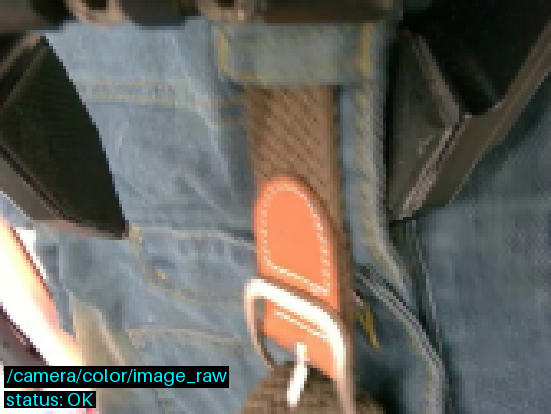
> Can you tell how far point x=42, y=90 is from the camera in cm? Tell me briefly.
Somewhere near 7.0cm.
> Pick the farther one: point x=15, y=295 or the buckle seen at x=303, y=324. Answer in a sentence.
My answer is point x=15, y=295.
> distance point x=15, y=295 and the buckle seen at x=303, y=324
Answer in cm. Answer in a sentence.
They're about 45.4cm apart.
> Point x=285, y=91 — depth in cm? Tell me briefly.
8.3cm, roughly.
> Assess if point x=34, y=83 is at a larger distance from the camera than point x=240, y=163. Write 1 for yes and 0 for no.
0
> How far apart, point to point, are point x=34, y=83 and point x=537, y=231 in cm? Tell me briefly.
Around 11.3cm, point to point.
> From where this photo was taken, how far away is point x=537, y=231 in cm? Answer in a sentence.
It's roughly 8.3cm from the lens.
